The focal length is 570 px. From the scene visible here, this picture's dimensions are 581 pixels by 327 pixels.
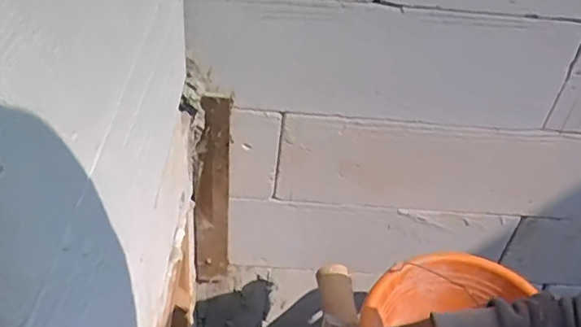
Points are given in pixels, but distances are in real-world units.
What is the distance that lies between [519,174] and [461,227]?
0.16 m

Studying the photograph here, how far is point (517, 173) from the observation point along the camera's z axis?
1045 mm

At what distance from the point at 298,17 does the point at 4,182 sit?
0.62 meters

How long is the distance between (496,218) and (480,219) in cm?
3.3

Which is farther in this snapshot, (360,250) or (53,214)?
(360,250)

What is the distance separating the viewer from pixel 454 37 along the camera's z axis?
3.012 ft

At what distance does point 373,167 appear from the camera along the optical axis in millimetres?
1033

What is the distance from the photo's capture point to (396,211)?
109.5 centimetres

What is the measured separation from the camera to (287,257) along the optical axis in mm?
1184

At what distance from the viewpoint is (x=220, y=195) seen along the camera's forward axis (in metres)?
1.05

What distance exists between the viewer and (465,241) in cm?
115.2

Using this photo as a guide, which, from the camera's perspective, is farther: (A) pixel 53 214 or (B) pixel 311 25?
(B) pixel 311 25

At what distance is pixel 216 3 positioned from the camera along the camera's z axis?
0.80 m

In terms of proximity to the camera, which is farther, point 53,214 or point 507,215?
point 507,215

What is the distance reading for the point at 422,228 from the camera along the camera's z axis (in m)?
1.12

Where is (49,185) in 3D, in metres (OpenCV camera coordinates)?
(-0.137, 0.013, 0.325)

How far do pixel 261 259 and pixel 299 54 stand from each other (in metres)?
0.48

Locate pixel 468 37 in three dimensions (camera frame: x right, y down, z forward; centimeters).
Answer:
(28.4, -20.2, 91.3)

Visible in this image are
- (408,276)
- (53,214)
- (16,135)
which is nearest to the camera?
(16,135)

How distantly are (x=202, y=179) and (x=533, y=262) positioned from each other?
2.416ft

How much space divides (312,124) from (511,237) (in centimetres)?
50.9

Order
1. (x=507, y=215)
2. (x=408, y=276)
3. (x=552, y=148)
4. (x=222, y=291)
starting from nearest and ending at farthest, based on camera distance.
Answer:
1. (x=408, y=276)
2. (x=552, y=148)
3. (x=507, y=215)
4. (x=222, y=291)

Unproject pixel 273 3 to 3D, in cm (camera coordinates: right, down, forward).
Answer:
(-2.3, -22.4, 80.3)
